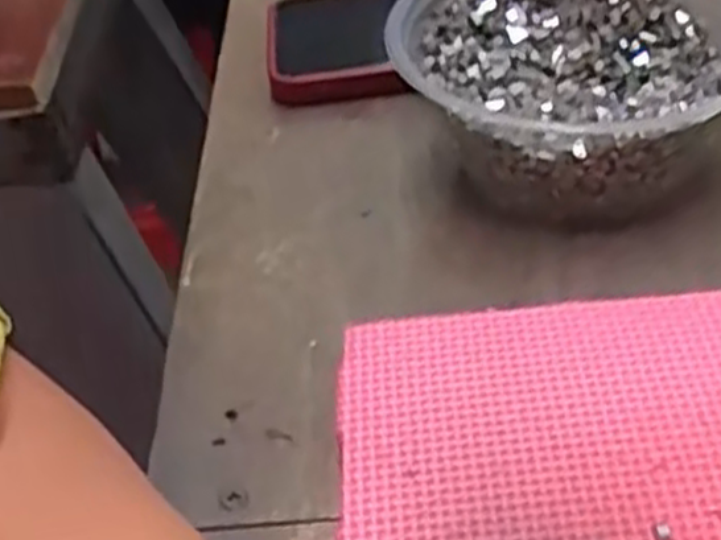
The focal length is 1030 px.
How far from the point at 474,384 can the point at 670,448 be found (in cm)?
5.9

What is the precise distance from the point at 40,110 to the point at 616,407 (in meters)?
0.403

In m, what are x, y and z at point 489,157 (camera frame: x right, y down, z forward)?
(0.045, -0.040, 0.363)

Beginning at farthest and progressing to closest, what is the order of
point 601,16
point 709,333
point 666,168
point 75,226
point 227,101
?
point 75,226 > point 227,101 > point 601,16 > point 666,168 > point 709,333

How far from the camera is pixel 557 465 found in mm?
280

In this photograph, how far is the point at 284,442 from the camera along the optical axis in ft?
1.041

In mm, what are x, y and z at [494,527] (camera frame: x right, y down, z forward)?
(35, 68, 268)

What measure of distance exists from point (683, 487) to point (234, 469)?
13.2cm

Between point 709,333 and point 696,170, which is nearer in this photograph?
point 709,333

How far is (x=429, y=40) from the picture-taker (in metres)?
0.386

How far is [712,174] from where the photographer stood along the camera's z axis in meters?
0.367

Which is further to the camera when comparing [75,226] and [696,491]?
[75,226]

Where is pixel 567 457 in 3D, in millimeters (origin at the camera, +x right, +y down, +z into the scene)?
(57, 52, 282)

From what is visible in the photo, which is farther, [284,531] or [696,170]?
[696,170]

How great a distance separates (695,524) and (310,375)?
5.28 inches

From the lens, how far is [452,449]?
0.286 m

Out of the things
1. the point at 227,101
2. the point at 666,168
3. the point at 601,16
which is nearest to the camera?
the point at 666,168

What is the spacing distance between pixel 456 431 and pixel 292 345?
81 mm

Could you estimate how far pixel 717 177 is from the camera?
0.367m

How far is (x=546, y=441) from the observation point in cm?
28.6

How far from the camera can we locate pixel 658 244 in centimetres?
37.0

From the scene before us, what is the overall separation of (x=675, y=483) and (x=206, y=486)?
0.453 ft

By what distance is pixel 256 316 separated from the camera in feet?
1.194
